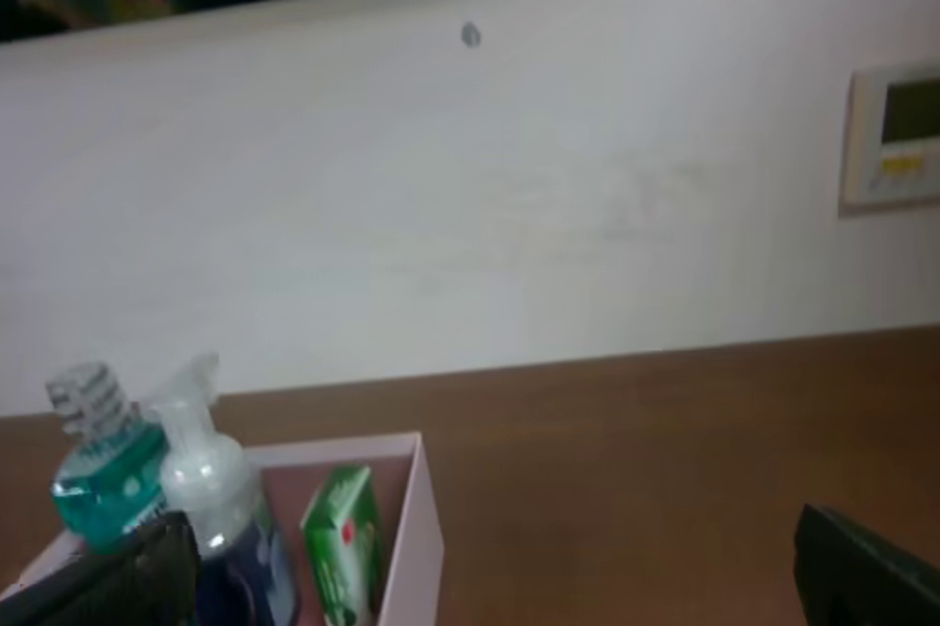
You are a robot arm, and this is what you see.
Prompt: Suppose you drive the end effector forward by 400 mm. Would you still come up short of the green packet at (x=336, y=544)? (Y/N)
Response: N

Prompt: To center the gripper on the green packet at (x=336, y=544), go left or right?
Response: left

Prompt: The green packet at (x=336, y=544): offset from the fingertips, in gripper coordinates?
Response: left by 77 mm, then down by 161 mm, then forward by 161 mm

